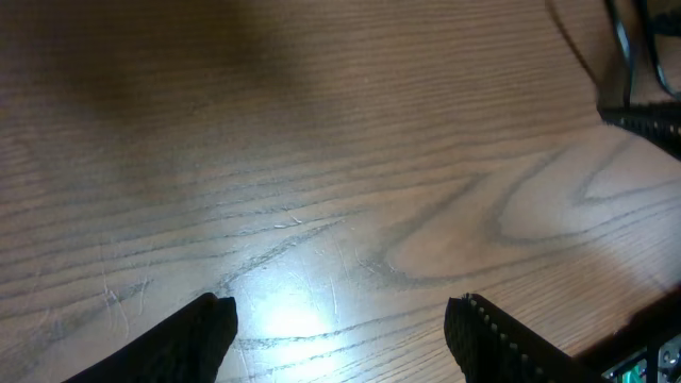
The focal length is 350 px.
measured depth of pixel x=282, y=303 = 204 millimeters
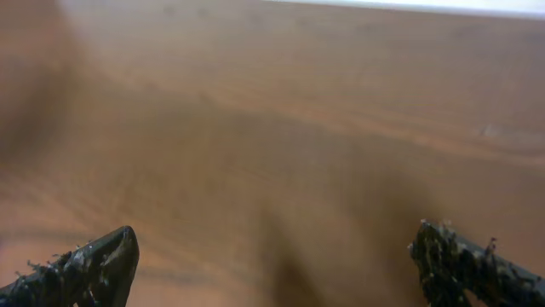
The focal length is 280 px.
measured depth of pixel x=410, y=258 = 190 millimeters
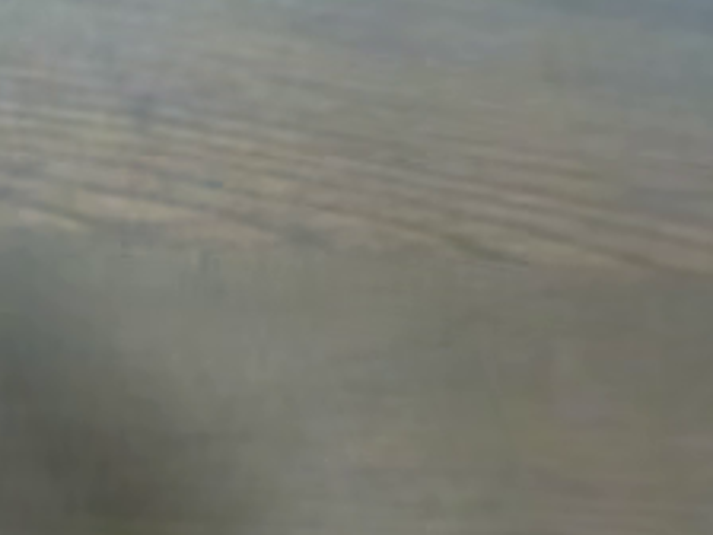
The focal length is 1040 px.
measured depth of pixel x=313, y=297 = 457 millimeters
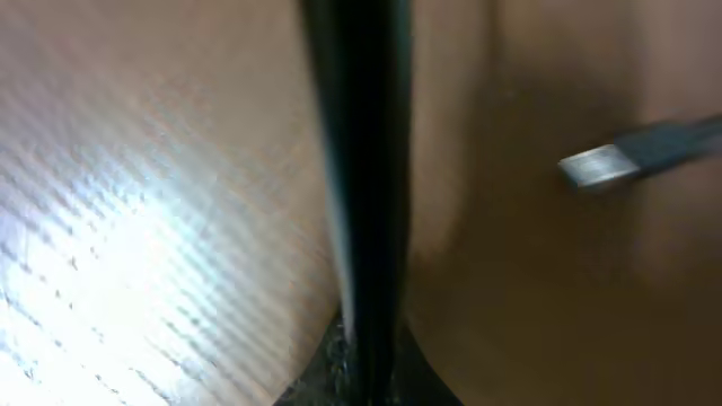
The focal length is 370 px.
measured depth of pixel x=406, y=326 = 106 millimeters
